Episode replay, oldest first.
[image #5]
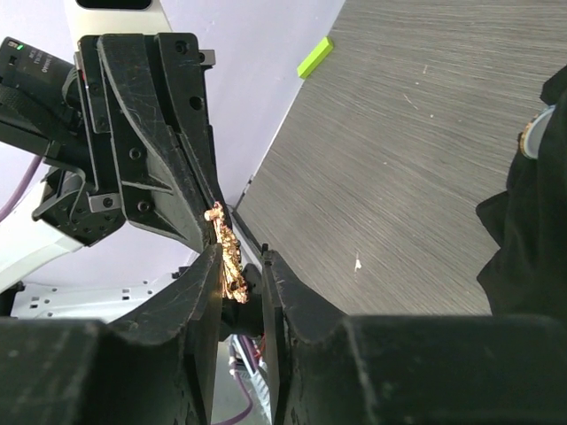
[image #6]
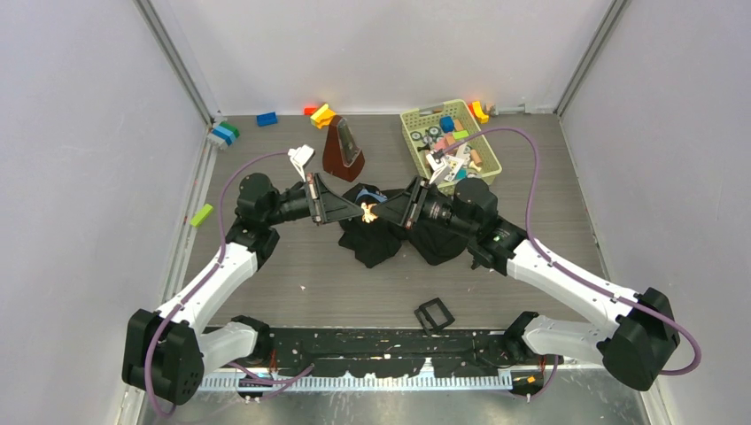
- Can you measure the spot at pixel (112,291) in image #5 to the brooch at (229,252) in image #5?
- Best guess: 0.366 meters.
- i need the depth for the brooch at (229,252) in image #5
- Close to 0.149 meters.
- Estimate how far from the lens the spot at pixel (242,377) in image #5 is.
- The camera is 0.573 meters from the spot at pixel (242,377) in image #5.
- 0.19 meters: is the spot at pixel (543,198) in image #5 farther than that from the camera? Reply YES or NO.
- YES
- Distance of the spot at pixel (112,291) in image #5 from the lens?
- Estimated at 0.452 meters.
